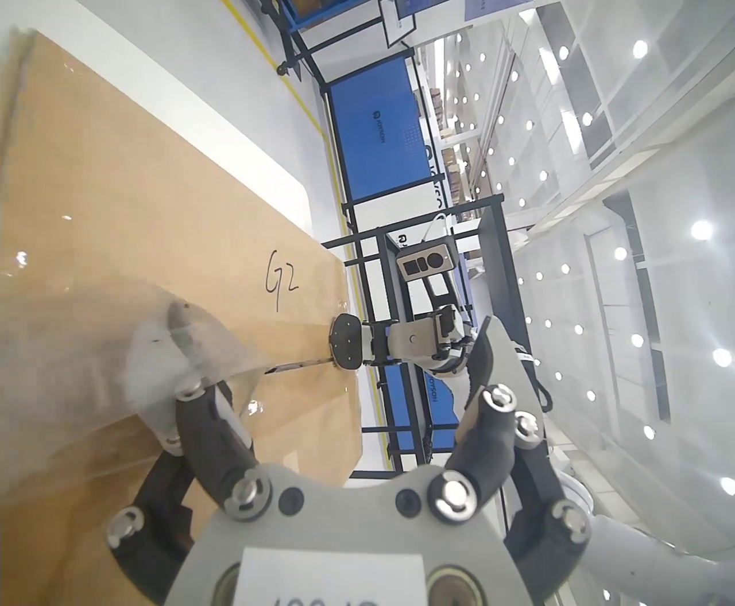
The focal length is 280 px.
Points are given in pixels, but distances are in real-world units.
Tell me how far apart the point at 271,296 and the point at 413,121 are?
350.8 cm

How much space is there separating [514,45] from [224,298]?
18.300 ft

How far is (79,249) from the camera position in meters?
0.083

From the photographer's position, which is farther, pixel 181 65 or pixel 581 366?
pixel 581 366

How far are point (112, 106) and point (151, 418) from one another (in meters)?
0.119

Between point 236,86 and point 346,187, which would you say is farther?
point 346,187

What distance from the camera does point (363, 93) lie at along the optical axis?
3.109 metres

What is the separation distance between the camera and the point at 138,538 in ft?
0.206

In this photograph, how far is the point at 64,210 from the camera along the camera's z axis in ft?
0.262

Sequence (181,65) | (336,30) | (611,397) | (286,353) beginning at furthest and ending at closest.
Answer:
(611,397) > (336,30) > (181,65) > (286,353)

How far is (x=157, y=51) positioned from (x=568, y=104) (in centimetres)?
475.2

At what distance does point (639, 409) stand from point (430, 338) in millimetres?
5211

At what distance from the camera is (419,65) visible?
296.2 cm

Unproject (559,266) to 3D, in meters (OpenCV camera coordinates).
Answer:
(3.461, -0.690, 4.438)

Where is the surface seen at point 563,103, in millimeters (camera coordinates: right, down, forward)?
(2870, -2777, 3461)

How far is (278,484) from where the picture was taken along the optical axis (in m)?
0.060

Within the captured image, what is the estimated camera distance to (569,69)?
332.2 cm

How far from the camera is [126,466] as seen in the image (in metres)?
0.088

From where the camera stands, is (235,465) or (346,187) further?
(346,187)

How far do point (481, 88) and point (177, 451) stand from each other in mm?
6067

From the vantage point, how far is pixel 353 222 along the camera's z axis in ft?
10.398

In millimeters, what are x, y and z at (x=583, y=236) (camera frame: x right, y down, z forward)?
(3414, -1056, 3872)

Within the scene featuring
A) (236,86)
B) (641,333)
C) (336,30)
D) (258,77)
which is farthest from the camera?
(641,333)
